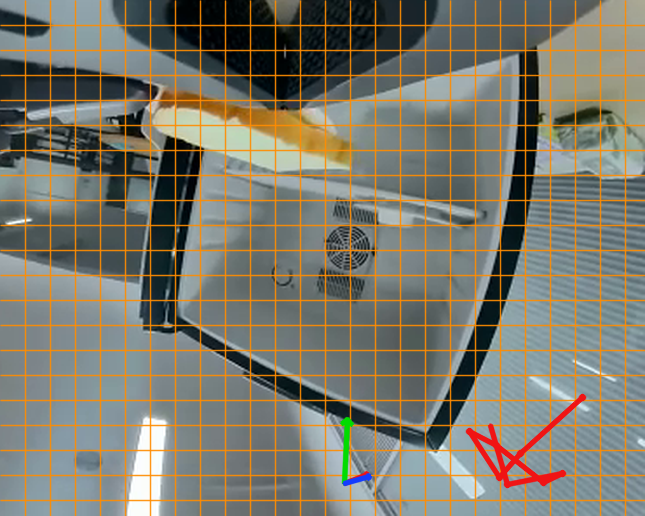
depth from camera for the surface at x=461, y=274 0.32 m.
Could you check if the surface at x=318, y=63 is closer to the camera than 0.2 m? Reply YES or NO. YES.
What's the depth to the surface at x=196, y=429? 2.24 m.
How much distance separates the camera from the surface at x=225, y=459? 2.04 m.
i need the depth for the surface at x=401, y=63 0.07 m.
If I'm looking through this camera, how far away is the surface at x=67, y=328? 2.12 m.
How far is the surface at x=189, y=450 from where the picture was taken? 1.97 m.
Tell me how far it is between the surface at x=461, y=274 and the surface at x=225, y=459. 2.73 m.
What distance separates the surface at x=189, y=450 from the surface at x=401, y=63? 2.93 m.
